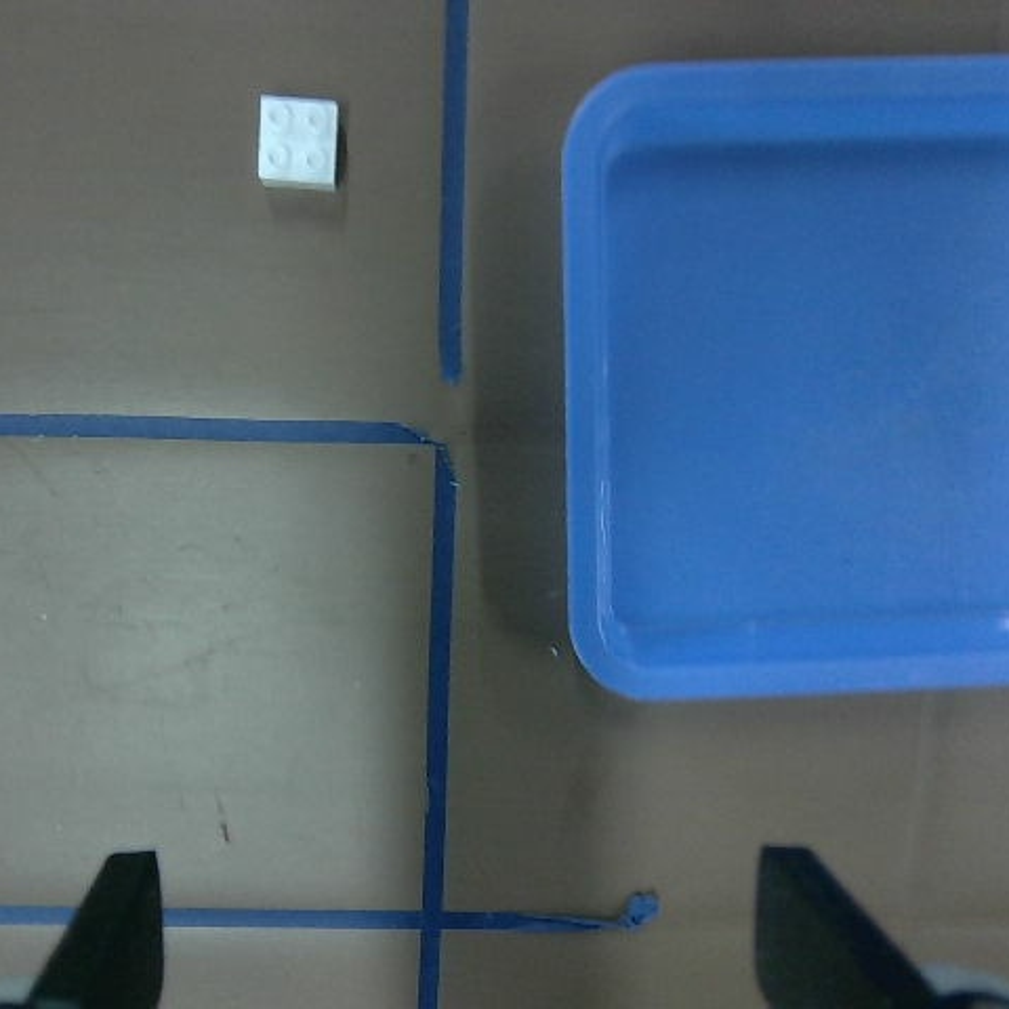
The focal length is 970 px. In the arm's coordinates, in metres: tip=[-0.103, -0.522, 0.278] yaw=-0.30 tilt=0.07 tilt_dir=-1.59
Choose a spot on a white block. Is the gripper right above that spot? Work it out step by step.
White block: pixel (295, 156)
Where the gripper would land: (402, 520)
Error right in the picture: about -0.045 m
Error up in the picture: about 0.161 m
Picture right, in the arm's axes = (cos(yaw), sin(yaw)) = (cos(-0.30), sin(-0.30)) = (0.955, -0.296)
Picture up, in the arm's axes = (-sin(yaw), cos(yaw)) = (0.296, 0.955)
Move = error right * picture right + error up * picture up = -0.045 * (0.955, -0.296) + 0.161 * (0.296, 0.955) = (0.005, 0.167) m
Target = tip + move = (-0.103, -0.522) + (0.005, 0.167) = (-0.098, -0.355) m
Length of the move = sqrt(0.005^2 + 0.167^2) = 0.167 m
Lined up (within 0.02 m)? 0.167 >= 0.02, so no
